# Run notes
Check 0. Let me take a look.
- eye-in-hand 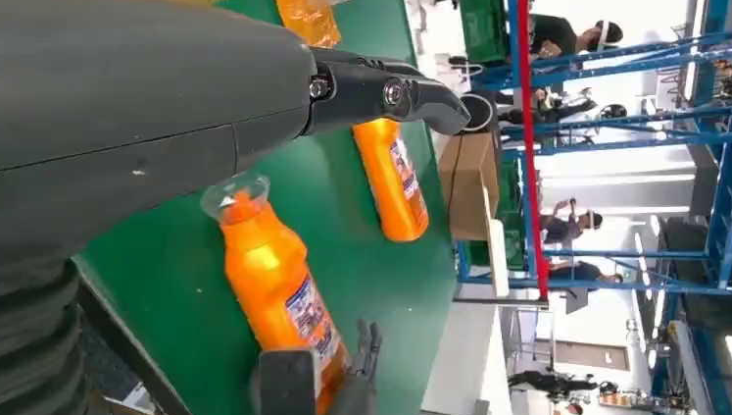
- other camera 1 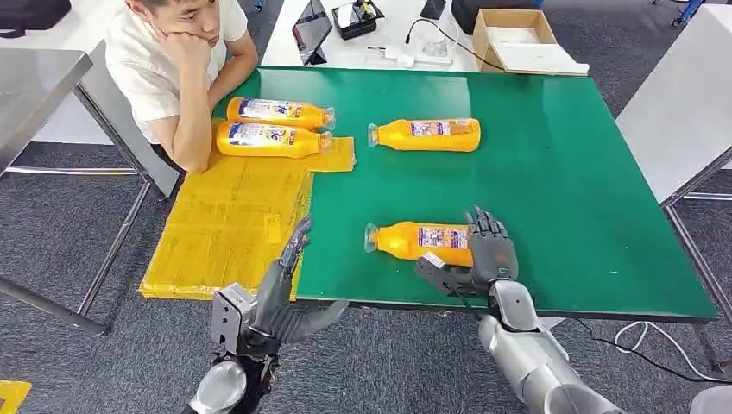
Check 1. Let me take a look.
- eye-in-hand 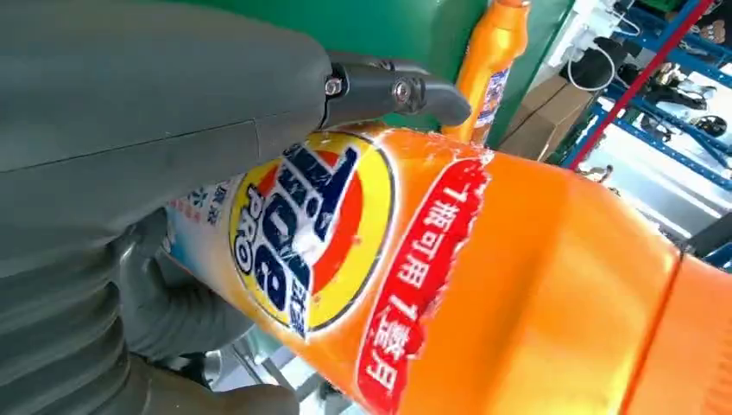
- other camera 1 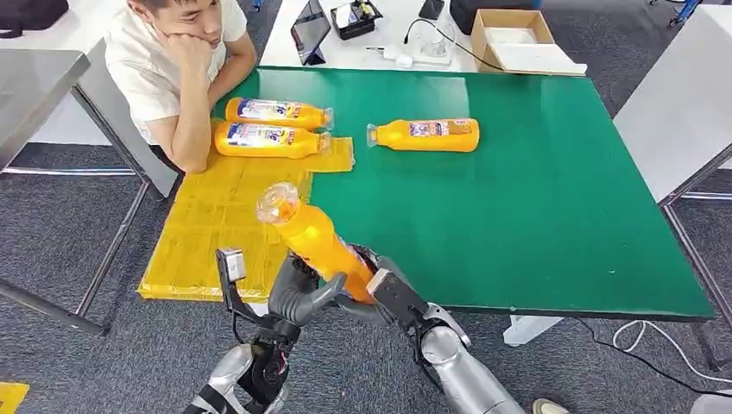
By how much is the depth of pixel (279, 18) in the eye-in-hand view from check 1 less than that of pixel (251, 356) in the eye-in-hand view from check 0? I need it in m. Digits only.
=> 0.146
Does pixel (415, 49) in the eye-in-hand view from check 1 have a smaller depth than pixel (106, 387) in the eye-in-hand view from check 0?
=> Yes
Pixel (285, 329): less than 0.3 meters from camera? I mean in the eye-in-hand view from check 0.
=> No
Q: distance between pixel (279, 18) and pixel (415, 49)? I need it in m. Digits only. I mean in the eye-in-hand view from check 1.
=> 0.200
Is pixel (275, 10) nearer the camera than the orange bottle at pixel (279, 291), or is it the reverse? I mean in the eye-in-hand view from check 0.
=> orange bottle at pixel (279, 291)
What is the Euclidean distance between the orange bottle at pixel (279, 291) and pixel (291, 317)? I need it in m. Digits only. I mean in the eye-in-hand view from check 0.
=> 0.033
